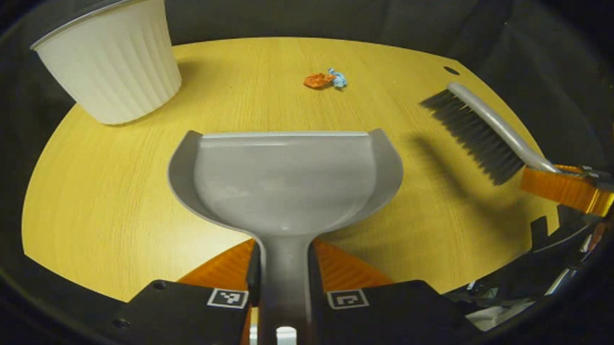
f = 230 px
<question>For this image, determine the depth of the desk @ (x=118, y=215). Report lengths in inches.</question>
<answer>7.8 inches</answer>
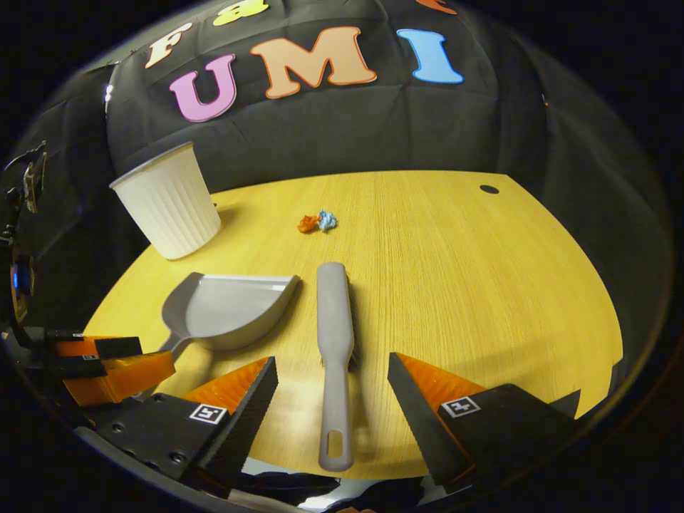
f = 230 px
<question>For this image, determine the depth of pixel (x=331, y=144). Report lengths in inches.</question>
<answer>26.2 inches</answer>
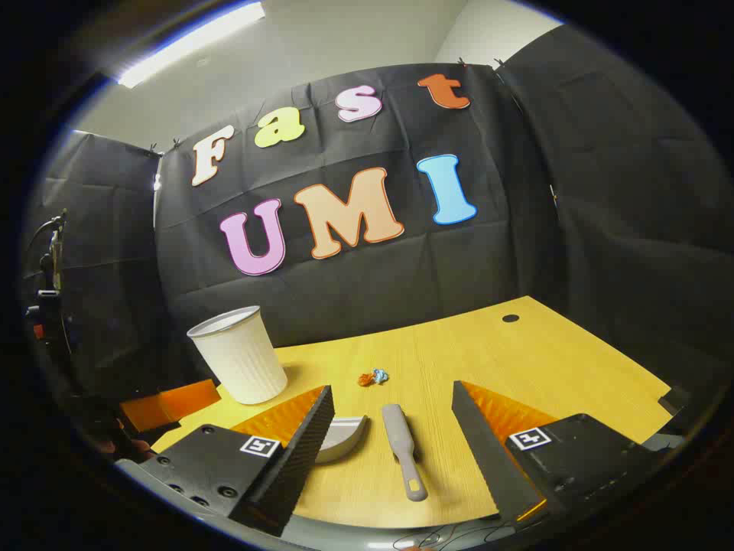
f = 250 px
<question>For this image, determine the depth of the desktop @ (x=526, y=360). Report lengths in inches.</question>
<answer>18.6 inches</answer>
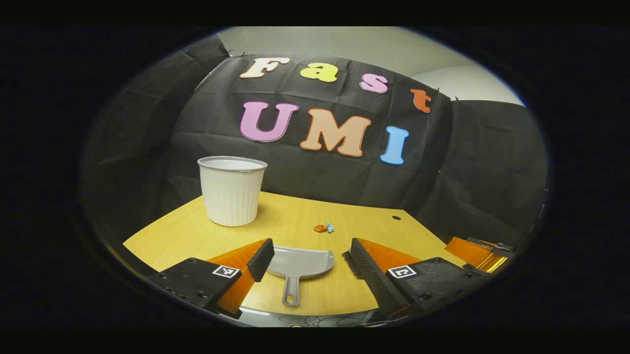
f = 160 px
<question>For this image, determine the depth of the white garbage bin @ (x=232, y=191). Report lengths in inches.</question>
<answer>15.6 inches</answer>
